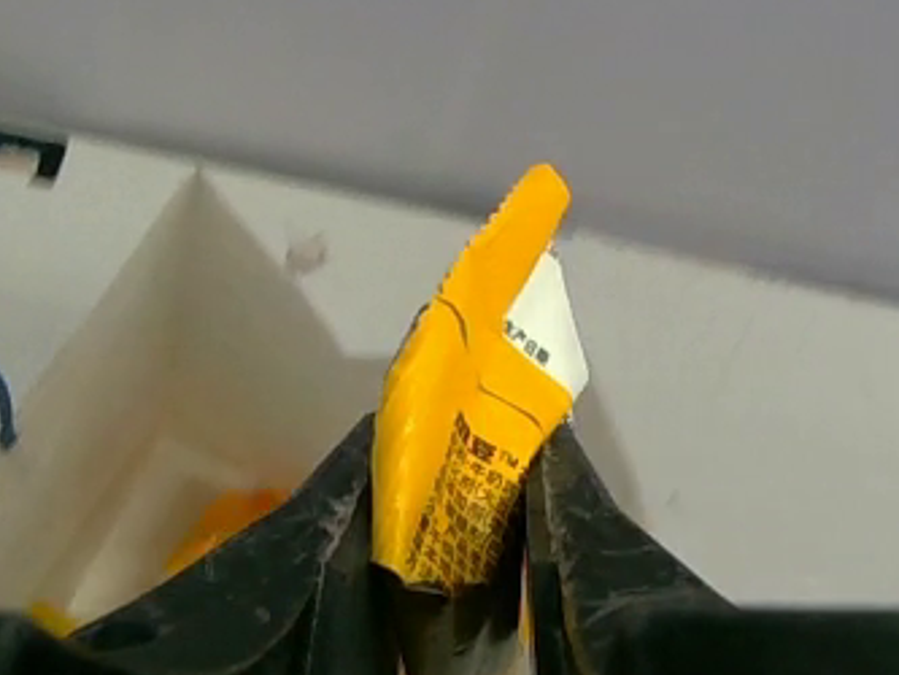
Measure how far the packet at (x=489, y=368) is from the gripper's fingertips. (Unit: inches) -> 1.0
